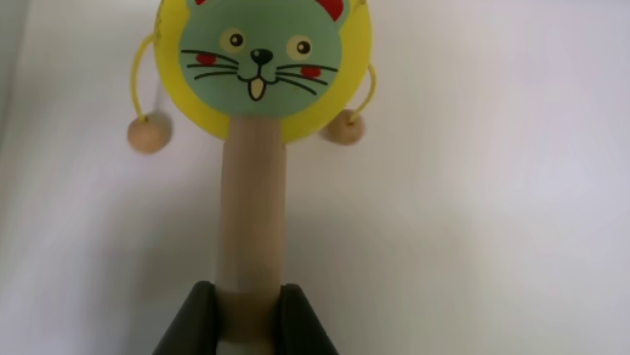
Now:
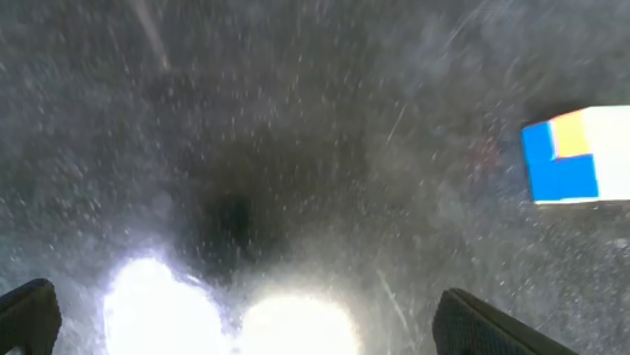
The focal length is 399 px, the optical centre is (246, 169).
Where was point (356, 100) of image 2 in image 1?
out of view
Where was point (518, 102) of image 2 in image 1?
out of view
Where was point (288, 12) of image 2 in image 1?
out of view
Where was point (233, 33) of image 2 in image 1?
out of view
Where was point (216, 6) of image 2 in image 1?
out of view
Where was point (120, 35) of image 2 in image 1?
out of view
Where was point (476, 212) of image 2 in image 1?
out of view
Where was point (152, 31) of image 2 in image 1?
out of view
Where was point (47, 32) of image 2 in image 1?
out of view
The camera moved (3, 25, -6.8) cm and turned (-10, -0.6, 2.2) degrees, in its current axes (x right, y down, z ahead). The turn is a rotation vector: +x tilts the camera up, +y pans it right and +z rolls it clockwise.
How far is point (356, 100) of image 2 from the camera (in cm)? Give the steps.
Same point in image 1: out of view, so can't triangulate
Depth ≈ 26.5 cm
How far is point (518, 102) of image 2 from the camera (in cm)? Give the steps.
Same point in image 1: out of view, so can't triangulate
Depth ≈ 26.7 cm
